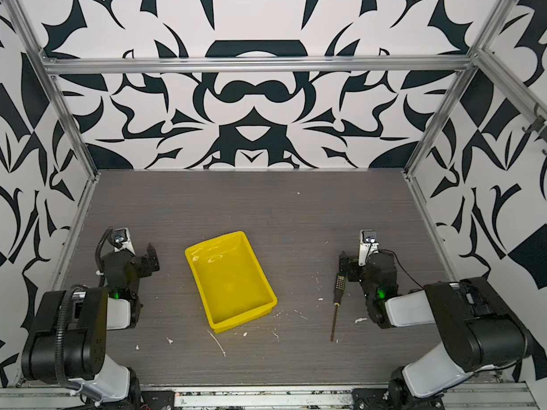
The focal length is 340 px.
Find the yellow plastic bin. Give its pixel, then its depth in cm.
(232, 287), 95.5 cm
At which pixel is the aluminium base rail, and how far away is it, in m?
(1, 408), 0.767 m
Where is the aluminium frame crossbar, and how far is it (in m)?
(44, 65), 0.935 m
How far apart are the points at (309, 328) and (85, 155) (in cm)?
93.9
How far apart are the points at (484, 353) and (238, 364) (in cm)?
52.7
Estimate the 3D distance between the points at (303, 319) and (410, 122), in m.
0.75
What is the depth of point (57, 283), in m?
1.01
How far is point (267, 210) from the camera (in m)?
1.13
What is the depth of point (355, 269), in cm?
87.8
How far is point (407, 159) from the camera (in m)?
1.26
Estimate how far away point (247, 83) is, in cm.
102.0
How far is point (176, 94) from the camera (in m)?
1.05
